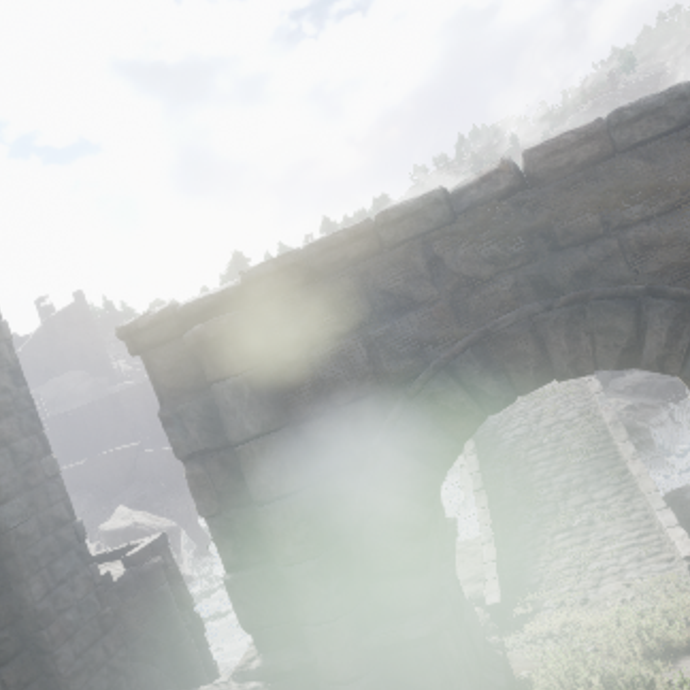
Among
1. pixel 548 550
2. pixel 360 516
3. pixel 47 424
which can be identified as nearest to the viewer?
pixel 360 516

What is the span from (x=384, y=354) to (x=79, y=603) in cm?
638

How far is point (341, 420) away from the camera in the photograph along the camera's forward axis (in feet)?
21.7

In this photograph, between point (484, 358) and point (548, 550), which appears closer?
point (484, 358)

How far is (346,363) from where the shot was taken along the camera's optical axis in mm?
6557

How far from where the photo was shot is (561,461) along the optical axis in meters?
18.4

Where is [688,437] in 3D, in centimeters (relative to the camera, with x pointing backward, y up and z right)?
(-2650, -363, 1307)

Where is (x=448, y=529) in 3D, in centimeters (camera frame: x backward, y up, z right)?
(-881, -242, 134)

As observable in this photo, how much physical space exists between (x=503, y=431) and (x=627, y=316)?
14861mm

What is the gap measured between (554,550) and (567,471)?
282 centimetres

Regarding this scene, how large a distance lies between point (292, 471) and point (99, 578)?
5321mm

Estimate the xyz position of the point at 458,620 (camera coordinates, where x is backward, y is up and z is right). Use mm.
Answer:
(-7967, -3293, 1346)

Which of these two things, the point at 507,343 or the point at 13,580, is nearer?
the point at 507,343

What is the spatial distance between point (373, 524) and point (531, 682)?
386 centimetres

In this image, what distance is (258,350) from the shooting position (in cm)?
667

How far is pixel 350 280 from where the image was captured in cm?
650

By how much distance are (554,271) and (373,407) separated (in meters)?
2.04

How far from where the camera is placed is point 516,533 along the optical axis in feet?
55.2

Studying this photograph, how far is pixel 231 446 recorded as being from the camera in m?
6.83

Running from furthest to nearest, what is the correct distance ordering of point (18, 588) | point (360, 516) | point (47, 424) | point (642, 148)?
point (47, 424)
point (18, 588)
point (360, 516)
point (642, 148)

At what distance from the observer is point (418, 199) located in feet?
20.6

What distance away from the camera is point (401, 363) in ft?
21.2

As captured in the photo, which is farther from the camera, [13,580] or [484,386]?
[13,580]
